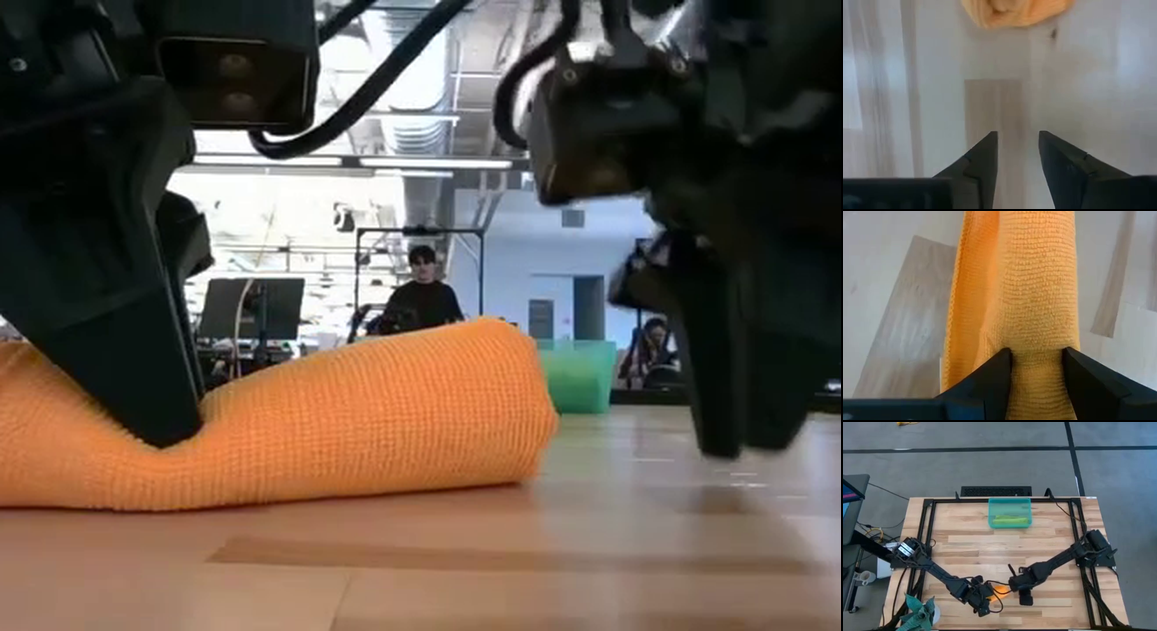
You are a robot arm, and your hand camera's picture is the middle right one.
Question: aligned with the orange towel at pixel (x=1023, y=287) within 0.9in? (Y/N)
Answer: N

